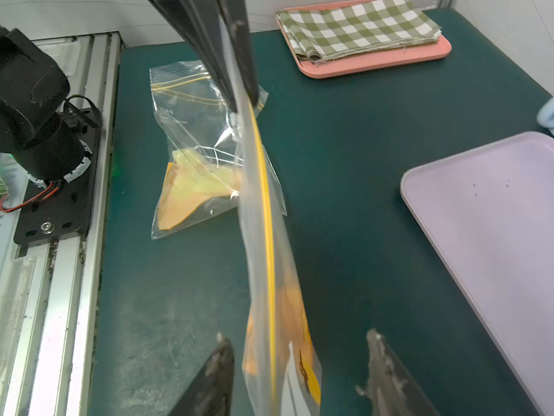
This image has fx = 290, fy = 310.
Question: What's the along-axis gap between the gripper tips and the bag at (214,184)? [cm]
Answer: 26.3 centimeters

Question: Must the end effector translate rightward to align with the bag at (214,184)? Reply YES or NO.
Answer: NO

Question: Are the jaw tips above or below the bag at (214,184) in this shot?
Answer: below

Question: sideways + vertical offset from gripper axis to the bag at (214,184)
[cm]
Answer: left: 10.5 centimeters / down: 6.2 centimeters

